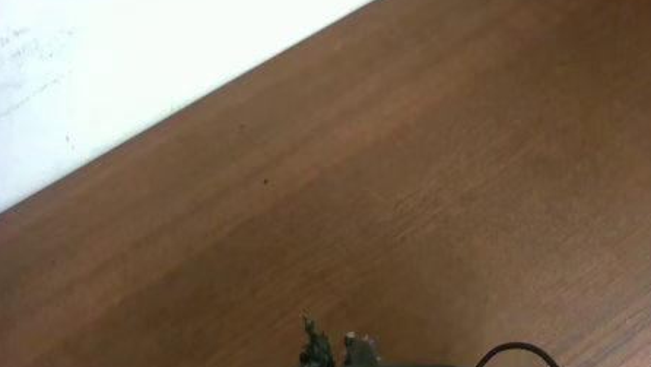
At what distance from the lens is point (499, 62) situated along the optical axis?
0.469 m

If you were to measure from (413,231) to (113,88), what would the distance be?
0.292 m

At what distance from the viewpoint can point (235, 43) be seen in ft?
1.539

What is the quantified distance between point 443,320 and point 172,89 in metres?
0.326

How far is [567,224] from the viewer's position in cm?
38.3

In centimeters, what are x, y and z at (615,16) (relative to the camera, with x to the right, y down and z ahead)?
(30.2, -17.3, 48.1)

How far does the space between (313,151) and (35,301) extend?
27.0 cm

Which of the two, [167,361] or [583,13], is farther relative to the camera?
[583,13]

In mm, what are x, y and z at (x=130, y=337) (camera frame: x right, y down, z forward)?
(-156, 123, 383)

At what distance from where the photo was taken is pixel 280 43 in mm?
502

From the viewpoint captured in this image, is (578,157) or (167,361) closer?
(167,361)

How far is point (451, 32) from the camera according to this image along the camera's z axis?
494 mm

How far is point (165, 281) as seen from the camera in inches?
15.81

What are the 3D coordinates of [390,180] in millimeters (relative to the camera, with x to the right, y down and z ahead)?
(58, -2, 422)

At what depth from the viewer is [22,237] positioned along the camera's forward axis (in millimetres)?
439

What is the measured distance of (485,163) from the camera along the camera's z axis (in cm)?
41.9

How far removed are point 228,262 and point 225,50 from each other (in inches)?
8.13

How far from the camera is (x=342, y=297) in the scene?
1.238ft

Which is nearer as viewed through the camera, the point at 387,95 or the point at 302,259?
the point at 302,259

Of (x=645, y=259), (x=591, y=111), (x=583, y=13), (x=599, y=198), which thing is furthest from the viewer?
(x=583, y=13)

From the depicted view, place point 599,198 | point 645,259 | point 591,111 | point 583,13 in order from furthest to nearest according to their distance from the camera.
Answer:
point 583,13
point 591,111
point 599,198
point 645,259

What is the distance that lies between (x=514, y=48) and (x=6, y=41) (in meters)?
0.440

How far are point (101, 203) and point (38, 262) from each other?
0.071m
